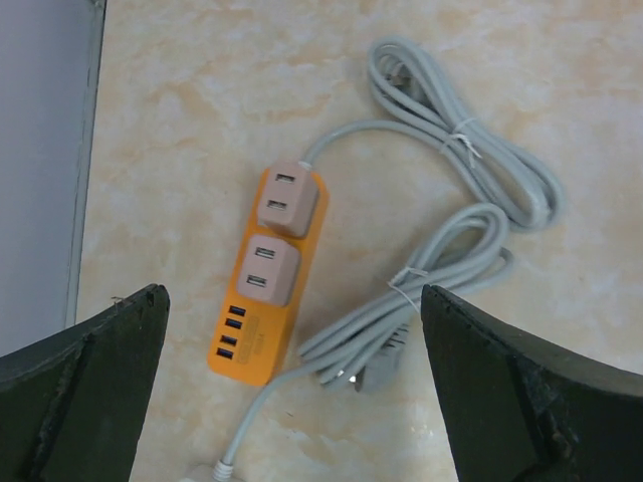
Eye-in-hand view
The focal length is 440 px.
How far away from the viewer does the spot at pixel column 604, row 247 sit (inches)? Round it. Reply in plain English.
Depth: 12 in.
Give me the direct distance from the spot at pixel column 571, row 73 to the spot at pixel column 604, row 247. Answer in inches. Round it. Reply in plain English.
Approximately 5 in.
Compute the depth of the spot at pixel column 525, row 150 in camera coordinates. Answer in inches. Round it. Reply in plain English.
About 12 in.
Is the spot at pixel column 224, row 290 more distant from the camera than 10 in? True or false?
true
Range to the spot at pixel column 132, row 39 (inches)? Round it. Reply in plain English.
The camera is 16 in from the spot at pixel column 132, row 39.
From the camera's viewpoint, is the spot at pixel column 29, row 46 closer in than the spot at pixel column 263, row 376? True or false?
false
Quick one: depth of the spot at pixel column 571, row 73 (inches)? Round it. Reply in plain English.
It's roughly 13 in from the lens.
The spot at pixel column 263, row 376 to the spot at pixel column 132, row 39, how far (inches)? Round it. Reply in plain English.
13 in or so.
